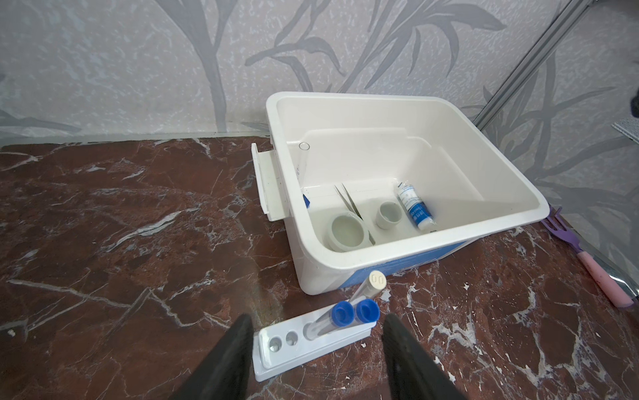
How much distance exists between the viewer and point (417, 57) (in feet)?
1.739

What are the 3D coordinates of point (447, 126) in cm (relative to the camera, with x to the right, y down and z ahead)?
(22.7, -12.0, 39.3)

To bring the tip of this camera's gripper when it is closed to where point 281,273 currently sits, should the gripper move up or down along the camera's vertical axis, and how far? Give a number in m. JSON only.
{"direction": "down", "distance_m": 0.053}

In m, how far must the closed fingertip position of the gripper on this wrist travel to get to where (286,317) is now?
0.238

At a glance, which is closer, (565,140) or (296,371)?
(296,371)

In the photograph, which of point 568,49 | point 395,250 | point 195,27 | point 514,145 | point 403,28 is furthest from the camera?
point 514,145

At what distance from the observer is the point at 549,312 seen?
39.8 cm

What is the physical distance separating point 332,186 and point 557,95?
26.09 inches

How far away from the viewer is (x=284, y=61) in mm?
444

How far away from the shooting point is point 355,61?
49.0 cm

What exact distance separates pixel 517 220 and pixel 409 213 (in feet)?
0.681

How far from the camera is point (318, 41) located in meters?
0.436

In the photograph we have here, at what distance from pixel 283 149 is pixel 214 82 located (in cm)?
30.1

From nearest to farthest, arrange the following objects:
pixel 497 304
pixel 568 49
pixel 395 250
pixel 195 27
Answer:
1. pixel 395 250
2. pixel 195 27
3. pixel 497 304
4. pixel 568 49

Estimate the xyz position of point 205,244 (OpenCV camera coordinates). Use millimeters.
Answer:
(-171, 65, 340)

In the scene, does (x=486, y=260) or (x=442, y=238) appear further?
(x=486, y=260)

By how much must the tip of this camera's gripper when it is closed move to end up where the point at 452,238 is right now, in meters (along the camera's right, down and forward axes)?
(0.130, -0.015, 0.123)

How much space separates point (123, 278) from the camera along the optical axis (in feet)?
0.962

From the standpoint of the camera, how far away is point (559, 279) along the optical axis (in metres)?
0.445

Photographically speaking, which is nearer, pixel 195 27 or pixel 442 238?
pixel 442 238

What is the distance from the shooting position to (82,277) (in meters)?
0.284

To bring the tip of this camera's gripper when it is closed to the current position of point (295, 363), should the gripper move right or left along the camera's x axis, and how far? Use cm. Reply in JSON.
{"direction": "left", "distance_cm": 2.7}

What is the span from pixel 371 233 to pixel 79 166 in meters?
0.507

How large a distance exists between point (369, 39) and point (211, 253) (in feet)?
1.588

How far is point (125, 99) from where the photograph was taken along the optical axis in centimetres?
40.6

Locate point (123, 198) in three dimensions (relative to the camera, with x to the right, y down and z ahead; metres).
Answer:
(-0.309, -0.001, 0.354)

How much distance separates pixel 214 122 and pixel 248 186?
181 millimetres
